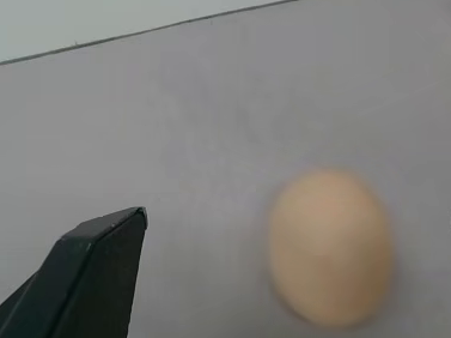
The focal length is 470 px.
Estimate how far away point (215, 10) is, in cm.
22.7
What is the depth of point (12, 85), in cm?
20.5
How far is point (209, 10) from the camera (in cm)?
22.7
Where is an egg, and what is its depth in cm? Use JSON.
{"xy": [330, 248], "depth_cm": 14.1}
